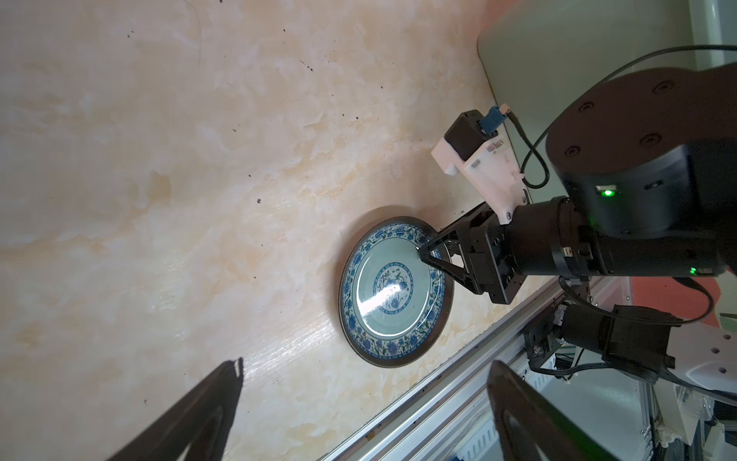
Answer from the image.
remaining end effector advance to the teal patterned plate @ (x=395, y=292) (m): 0.165
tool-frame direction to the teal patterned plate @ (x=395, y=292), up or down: down
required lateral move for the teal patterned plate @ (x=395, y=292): right
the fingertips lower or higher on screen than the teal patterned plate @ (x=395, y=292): lower
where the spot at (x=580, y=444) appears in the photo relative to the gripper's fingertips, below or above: below
